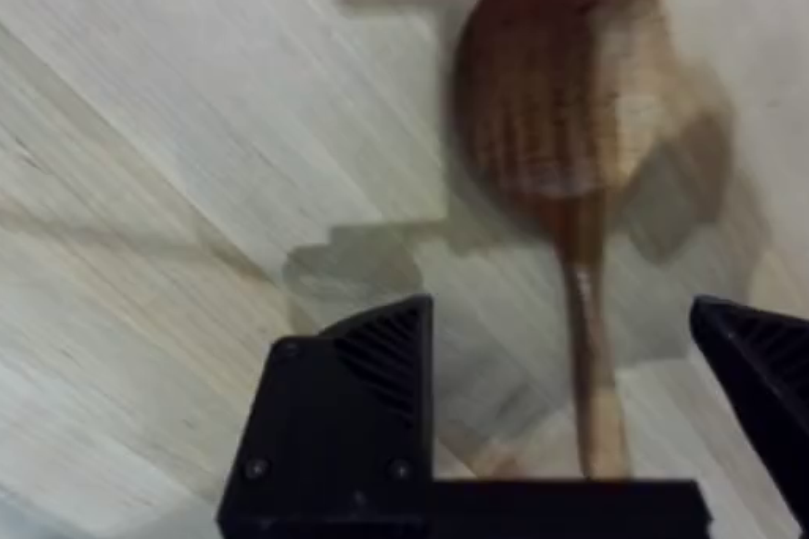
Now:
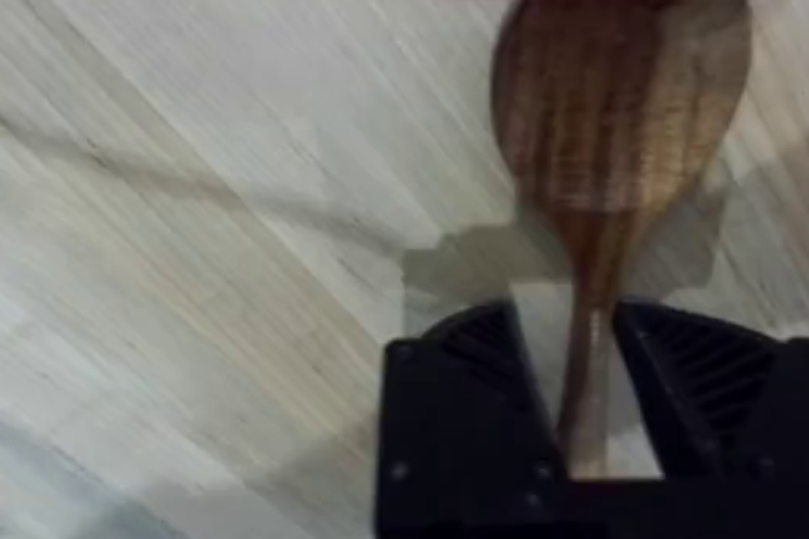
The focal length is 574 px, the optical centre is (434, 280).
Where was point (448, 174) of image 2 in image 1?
[389, 162]
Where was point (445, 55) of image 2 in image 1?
[380, 48]
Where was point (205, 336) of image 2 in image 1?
[148, 339]
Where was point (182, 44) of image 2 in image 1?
[117, 39]
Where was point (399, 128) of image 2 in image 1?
[340, 119]
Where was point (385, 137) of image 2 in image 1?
[326, 128]
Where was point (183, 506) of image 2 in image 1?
[128, 525]
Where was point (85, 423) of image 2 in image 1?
[17, 444]
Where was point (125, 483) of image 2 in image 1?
[63, 506]
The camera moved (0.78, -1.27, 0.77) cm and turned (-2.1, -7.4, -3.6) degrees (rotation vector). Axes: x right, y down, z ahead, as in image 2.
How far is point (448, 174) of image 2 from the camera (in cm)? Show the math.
Match in image 1: (389, 162)
Lens distortion: small
Corrected for the turn = (389, 162) rotated by (2.1, 7.4, 3.6) degrees = (471, 140)
Disparity in y = 140 − 174 = -34 px
Pixels from centre = 140 − 280 = -140 px
Depth = (focal length × move down − pixels from centre × move ahead) ÷ disparity = (574 × (-1.27) − (-140) × 0.77) ÷ (-34) = (-728.98 − (-107.8)) ÷ (-34) = -621.18 ÷ (-34) = 18.3 cm
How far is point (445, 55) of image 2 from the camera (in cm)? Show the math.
Match in image 1: (380, 48)
Lens distortion: small
Corrected for the turn = (380, 48) rotated by (2.1, 7.4, 3.6) degrees = (470, 23)
Disparity in y = 23 − 55 = -32 px
Pixels from centre = 23 − 280 = -257 px
Depth = (focal length × move down − pixels from centre × move ahead) ÷ disparity = (574 × (-1.27) − (-257) × 0.77) ÷ (-32) = (-728.98 − (-197.89)) ÷ (-32) = -531.09 ÷ (-32) = 16.6 cm
